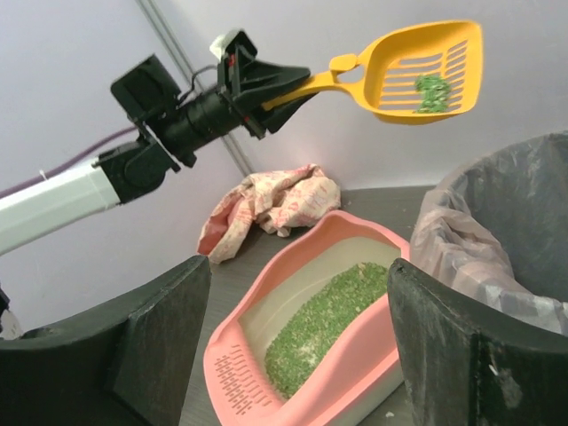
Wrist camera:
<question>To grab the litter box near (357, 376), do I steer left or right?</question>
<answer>Right</answer>
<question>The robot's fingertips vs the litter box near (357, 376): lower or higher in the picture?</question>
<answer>Higher</answer>
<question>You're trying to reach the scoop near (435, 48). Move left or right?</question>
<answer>Right</answer>
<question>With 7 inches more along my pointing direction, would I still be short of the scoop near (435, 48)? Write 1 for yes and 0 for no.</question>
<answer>1</answer>
